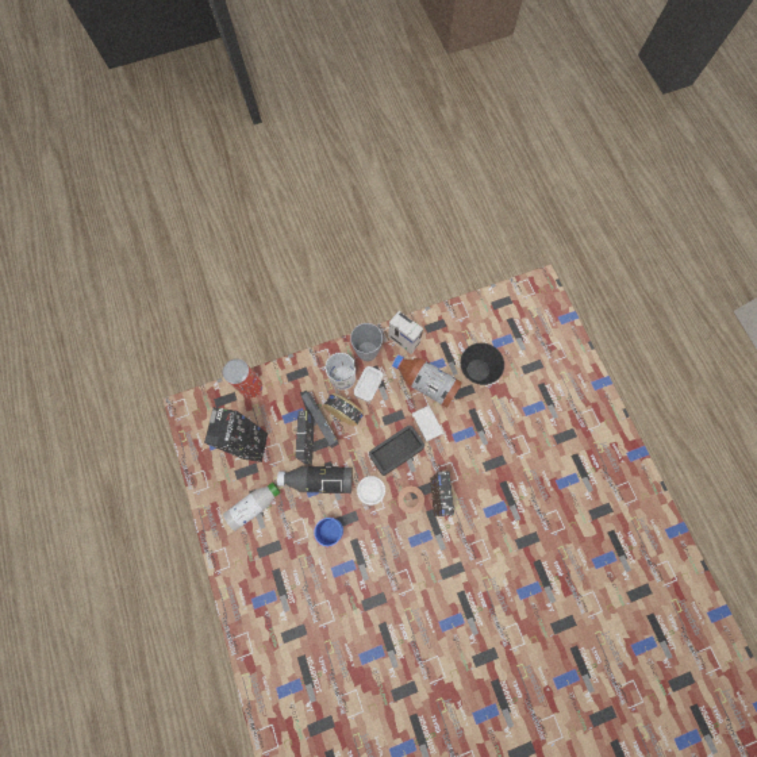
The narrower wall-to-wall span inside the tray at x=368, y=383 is 3.2 cm.
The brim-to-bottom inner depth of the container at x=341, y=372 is 8.7 cm.
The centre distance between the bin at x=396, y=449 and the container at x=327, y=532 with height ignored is 21.7 cm.
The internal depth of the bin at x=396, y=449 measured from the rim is 3.0 cm.
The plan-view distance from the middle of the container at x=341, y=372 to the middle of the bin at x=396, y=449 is 20.6 cm.
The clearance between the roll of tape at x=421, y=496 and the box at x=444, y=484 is 1.8 cm.
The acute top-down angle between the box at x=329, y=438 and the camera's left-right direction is 59 degrees.
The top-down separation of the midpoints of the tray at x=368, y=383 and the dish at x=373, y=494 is 23.6 cm.
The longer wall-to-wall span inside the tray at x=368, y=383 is 6.2 cm.
